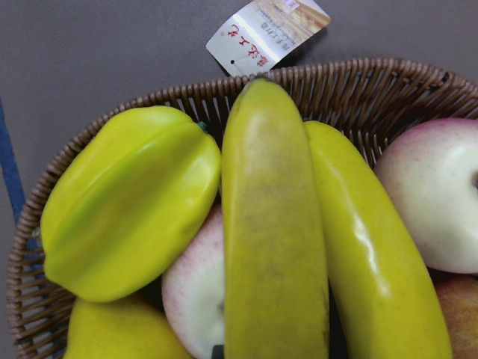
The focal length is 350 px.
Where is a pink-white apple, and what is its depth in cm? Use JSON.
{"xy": [427, 168], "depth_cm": 16.2}
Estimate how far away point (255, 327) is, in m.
0.12
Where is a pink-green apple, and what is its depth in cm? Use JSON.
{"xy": [457, 289], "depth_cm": 18.4}
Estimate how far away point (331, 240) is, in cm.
14.8
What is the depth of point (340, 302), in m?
0.15
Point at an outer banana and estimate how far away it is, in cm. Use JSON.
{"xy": [276, 301], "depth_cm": 12.2}
